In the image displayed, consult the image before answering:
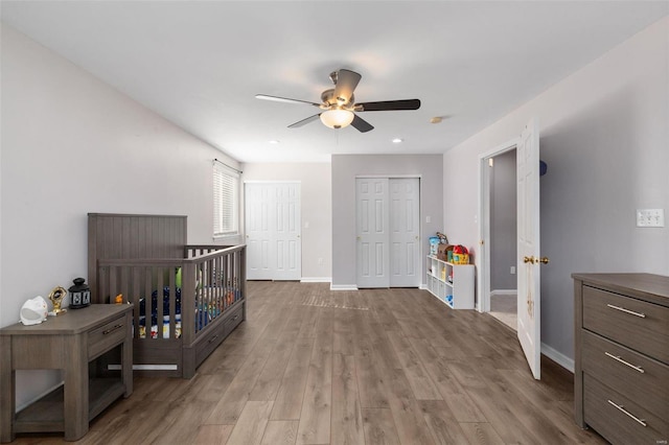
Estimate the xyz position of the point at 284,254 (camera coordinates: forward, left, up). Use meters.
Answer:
(6.02, 1.00, -0.64)

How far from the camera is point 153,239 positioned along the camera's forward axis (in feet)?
9.93

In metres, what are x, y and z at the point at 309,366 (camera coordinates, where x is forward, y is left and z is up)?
(2.47, 0.20, -1.19)

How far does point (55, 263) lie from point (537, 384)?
139 inches

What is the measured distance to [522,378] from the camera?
89.0 inches

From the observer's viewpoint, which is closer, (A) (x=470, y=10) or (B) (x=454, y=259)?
(A) (x=470, y=10)

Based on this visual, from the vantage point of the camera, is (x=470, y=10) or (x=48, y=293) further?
(x=48, y=293)

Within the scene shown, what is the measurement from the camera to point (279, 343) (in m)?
2.96

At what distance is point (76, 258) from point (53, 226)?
0.31 meters

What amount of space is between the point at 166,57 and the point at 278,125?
160cm

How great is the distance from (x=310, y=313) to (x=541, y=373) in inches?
98.4

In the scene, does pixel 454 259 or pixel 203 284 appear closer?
pixel 203 284

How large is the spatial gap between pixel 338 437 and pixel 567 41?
280 cm

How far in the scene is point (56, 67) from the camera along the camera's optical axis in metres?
2.08

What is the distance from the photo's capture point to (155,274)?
10.1 ft

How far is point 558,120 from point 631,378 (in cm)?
202

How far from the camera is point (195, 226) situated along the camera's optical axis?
4211 millimetres

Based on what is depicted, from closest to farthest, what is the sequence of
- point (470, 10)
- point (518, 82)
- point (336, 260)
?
point (470, 10) < point (518, 82) < point (336, 260)

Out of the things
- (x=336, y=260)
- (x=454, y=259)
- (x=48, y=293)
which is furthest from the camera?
(x=336, y=260)

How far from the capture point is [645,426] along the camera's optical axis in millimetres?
1358

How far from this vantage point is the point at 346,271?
5.27 m

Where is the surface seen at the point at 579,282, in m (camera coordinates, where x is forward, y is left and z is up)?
(1.72, -1.41, -0.35)

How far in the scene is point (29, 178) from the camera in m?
1.88
